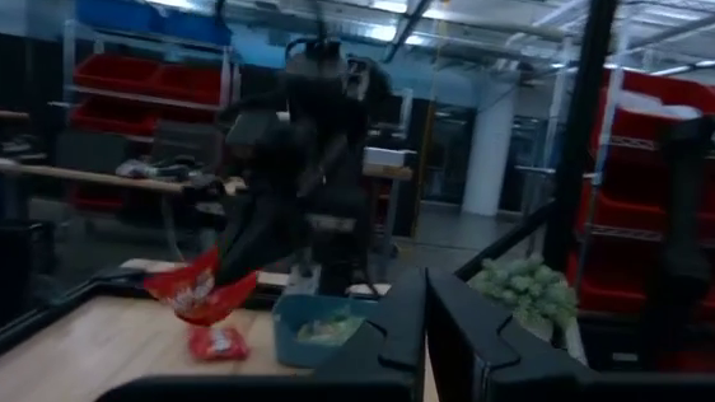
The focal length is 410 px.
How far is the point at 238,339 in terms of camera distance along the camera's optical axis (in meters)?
0.554

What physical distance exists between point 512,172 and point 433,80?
1.420 meters

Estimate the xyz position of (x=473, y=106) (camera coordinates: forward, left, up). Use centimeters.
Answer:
(478.8, -137.0, 110.7)

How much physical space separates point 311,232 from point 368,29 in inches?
188.41

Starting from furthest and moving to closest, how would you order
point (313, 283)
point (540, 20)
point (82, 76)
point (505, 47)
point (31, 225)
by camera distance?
point (505, 47)
point (540, 20)
point (82, 76)
point (31, 225)
point (313, 283)

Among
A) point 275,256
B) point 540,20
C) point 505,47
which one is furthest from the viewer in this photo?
point 505,47

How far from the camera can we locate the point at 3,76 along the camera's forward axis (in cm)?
345.9

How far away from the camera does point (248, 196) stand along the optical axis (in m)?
0.368

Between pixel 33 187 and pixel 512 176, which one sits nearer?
pixel 33 187

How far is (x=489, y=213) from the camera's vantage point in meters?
4.813

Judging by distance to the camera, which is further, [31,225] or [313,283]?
[31,225]

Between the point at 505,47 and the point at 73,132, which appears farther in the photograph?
the point at 505,47

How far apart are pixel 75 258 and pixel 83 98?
128.7 centimetres

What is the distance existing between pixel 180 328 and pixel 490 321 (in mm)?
589

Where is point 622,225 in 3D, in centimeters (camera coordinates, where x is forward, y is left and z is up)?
(146.0, -98.4, -9.2)

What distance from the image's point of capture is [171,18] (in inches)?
137.37

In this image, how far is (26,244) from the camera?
201.1 cm

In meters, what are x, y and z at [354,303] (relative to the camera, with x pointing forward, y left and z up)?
(0.586, 0.004, -0.147)

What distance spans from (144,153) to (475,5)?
3.407 m

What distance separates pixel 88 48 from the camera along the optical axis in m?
3.553

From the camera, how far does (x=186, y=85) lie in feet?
11.165

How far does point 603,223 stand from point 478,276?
3.552ft

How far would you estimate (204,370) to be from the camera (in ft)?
1.574
